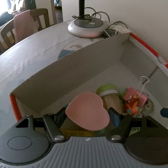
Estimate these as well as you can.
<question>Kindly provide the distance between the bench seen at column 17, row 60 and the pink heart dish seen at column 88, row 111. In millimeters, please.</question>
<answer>318 mm</answer>
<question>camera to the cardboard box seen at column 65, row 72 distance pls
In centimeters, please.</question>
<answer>16.9 cm</answer>
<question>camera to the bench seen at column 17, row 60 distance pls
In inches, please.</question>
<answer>11.4 in</answer>
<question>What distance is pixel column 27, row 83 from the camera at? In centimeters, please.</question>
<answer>12.5 cm</answer>
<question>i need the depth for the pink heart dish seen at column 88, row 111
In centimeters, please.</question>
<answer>14.2 cm</answer>
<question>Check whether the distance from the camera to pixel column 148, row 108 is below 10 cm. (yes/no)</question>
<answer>No</answer>
